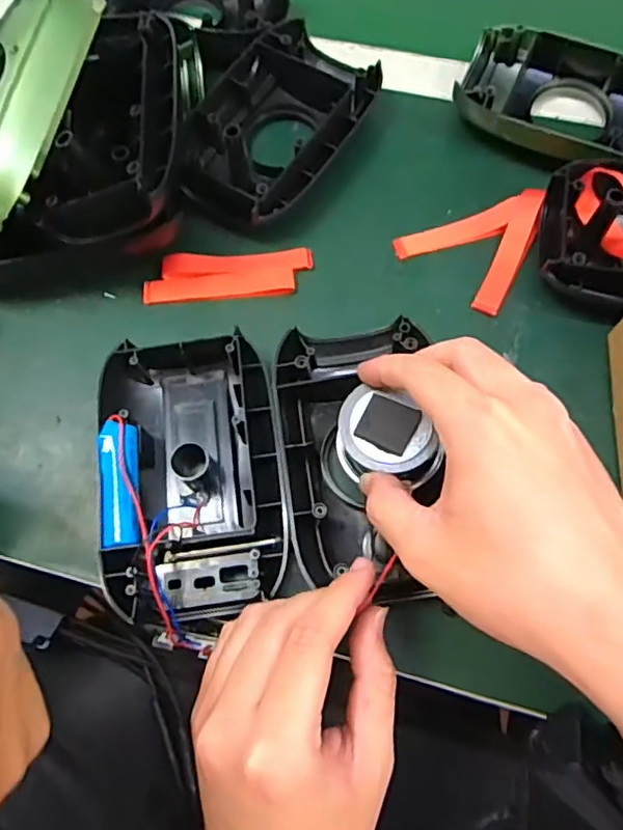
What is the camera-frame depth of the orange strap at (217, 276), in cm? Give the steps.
Opposite edges: (155, 280), (311, 269)
Actual span across the view ≈ 10.4 cm
Apparent span = √((311 - 155)² + (280 - 269)²) = 156 px
Focal length ≈ 600 px
Distance from the camera = focal length × actual span / apparent span = 600 × 10.4 / 156 = 40.0 cm
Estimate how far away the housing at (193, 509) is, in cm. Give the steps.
Opposite edges: (179, 342), (202, 646)
Actual span across the view ≈ 16.9 cm
Apparent span = √((202 - 179)² + (646 - 342)²) = 305 px
Distance from the camera = focal length × actual span / apparent span = 600 × 16.9 / 305 = 33.2 cm
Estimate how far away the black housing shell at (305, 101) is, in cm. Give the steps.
Opposite edges: (326, 55), (201, 212)
Actual span across the view ≈ 14.1 cm
Apparent span = √((326 - 201)² + (212 - 55)²) = 201 px
Distance from the camera = focal length × actual span / apparent span = 600 × 14.1 / 201 = 42.1 cm
